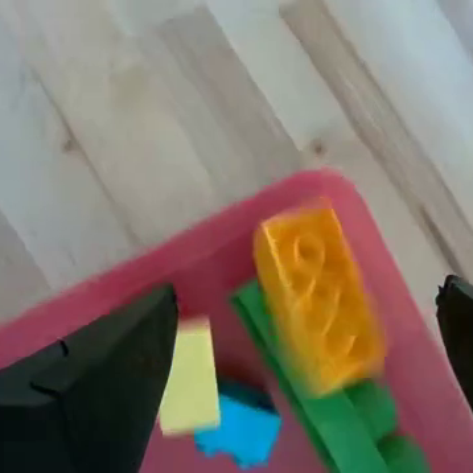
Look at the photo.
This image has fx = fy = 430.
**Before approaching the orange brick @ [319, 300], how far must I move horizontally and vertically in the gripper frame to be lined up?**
Right by 6 mm; down by 28 mm

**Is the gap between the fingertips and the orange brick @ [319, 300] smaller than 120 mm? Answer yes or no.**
Yes

